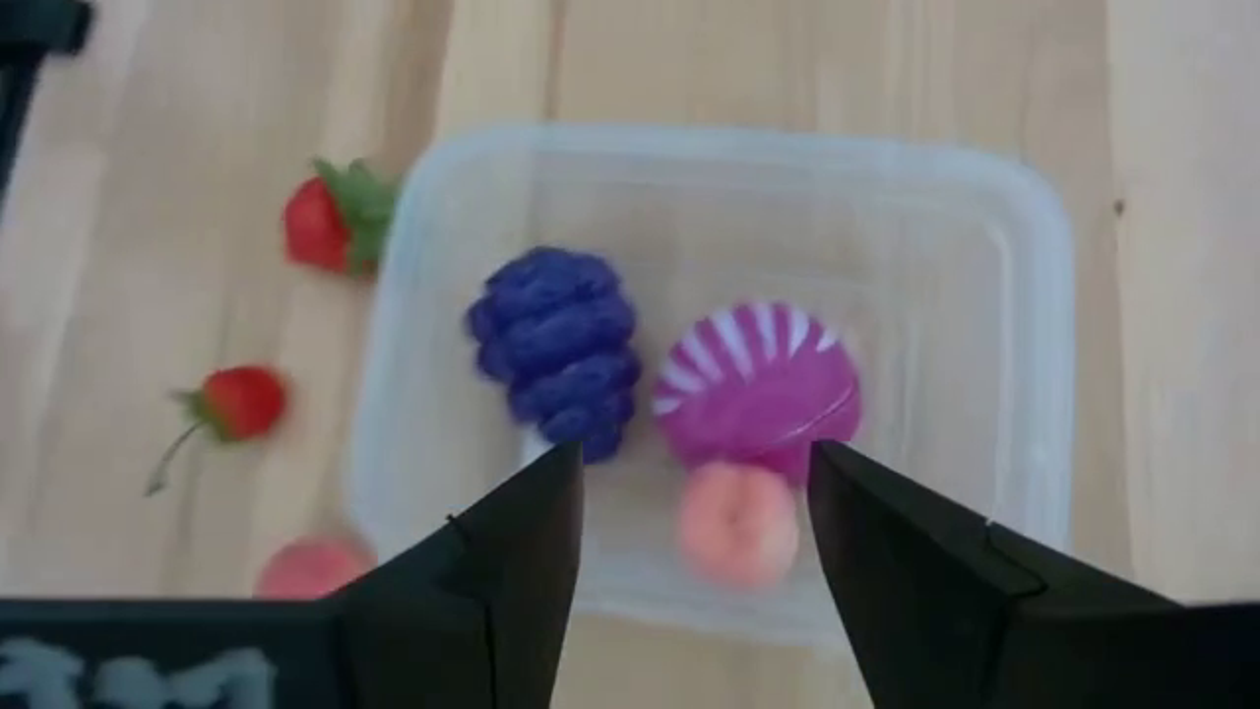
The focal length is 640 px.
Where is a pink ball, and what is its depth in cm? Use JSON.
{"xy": [758, 392], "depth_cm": 15.6}
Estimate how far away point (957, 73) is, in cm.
21.5
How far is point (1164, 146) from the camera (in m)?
0.202
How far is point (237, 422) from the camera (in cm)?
21.3
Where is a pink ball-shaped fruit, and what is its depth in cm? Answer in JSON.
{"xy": [737, 518], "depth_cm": 15.2}
